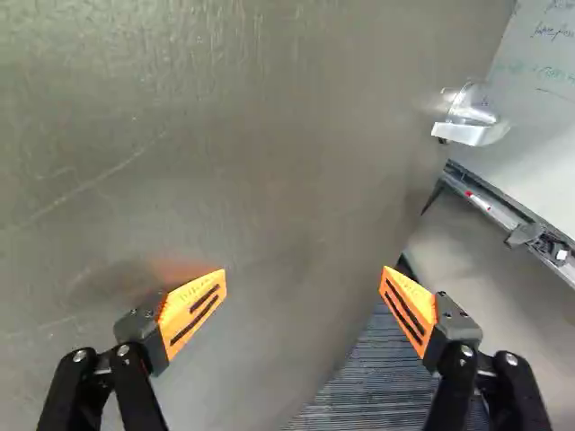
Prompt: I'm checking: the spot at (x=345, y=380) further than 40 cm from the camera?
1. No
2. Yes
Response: 2. Yes

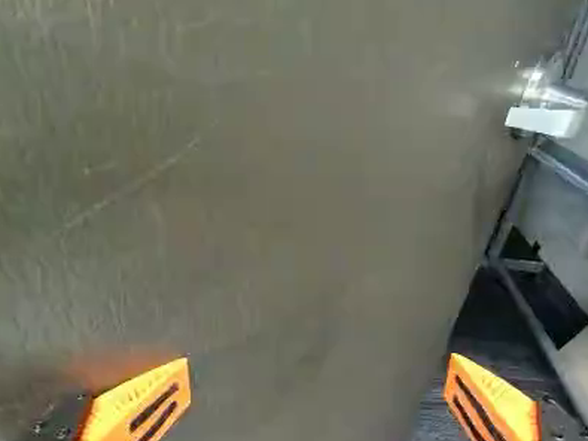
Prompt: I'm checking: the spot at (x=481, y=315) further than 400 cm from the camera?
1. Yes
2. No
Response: 2. No

